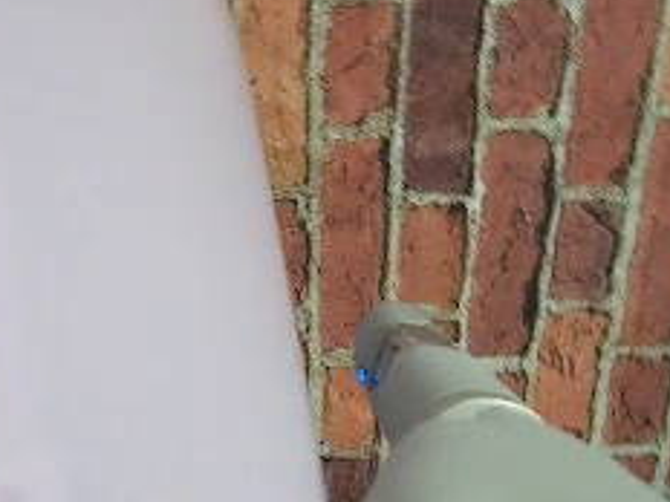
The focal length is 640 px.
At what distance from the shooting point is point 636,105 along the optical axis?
598 mm

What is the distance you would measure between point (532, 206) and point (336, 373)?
0.215m

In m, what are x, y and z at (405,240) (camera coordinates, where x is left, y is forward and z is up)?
(-0.057, 0.596, 0.005)

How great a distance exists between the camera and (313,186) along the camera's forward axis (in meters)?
0.575

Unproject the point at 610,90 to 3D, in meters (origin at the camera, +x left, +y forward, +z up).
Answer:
(-0.212, 0.592, 0.114)

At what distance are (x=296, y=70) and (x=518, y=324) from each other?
0.953 feet

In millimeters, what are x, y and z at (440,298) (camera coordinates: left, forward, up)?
(-89, 611, -43)

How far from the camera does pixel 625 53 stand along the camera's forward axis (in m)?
0.587

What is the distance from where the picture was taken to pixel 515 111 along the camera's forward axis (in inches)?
23.02

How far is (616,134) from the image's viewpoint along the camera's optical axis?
601 mm

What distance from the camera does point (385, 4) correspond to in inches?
21.77

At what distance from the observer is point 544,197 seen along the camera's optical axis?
23.76 inches

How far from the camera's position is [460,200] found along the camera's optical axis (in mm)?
595

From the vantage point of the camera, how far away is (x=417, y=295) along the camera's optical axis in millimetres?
608
